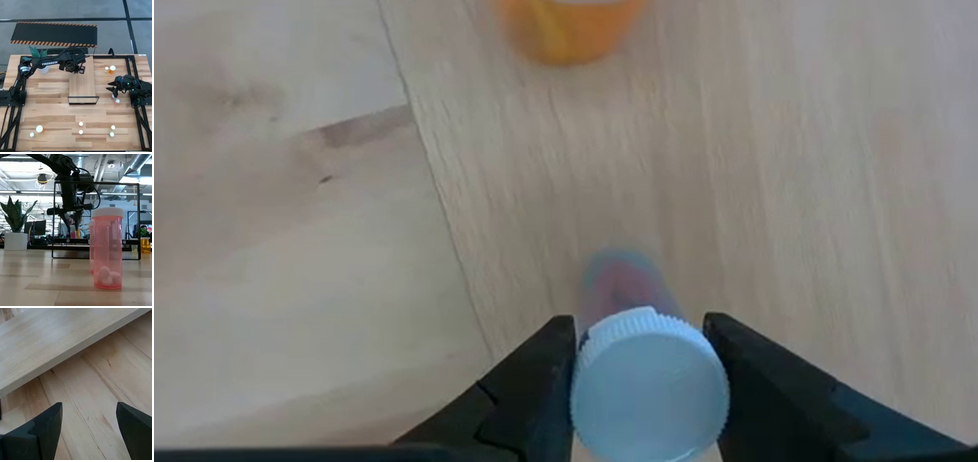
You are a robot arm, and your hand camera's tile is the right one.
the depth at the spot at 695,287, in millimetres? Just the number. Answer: 149
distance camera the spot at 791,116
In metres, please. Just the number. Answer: 0.146
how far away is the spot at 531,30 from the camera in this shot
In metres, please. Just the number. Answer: 0.130
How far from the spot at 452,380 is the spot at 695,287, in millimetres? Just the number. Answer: 97
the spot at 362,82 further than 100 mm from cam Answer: Yep.
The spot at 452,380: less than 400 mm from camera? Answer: Yep.
